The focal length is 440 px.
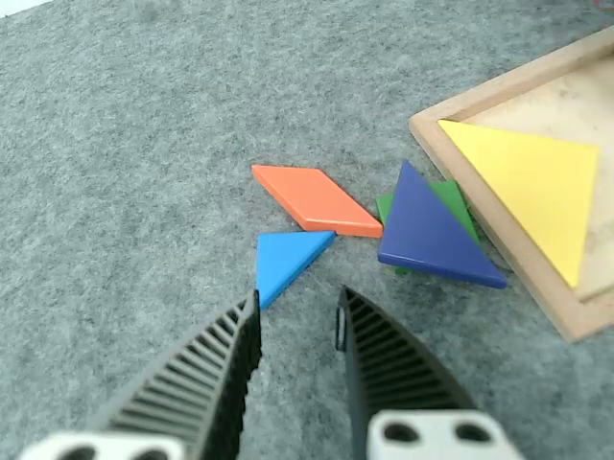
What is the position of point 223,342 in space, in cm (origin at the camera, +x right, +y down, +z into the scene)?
(-1.8, 2.8, 10.6)

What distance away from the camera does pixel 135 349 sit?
17.0 centimetres

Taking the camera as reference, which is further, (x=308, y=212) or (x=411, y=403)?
(x=308, y=212)

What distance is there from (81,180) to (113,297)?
0.067 meters

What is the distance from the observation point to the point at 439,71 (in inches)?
8.52

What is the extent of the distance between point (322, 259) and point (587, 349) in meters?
0.100

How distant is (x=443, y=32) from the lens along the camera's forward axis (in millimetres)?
225

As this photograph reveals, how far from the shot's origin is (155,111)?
0.754 ft

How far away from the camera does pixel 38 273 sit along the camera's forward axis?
191 millimetres

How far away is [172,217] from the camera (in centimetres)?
19.8

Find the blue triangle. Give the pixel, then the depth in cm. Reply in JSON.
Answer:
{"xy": [288, 264], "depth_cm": 17.7}

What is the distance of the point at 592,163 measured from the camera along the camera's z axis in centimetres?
17.8

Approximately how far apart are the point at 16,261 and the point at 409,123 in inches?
7.42

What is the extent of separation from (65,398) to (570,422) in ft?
0.583

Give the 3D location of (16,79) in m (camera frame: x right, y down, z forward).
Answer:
(-0.162, -0.085, 0.253)

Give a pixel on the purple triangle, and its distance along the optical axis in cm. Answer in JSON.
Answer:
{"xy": [427, 235], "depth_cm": 16.5}

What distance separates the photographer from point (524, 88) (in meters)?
0.199

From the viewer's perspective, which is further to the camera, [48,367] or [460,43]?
[460,43]

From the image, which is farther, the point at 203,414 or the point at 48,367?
the point at 48,367
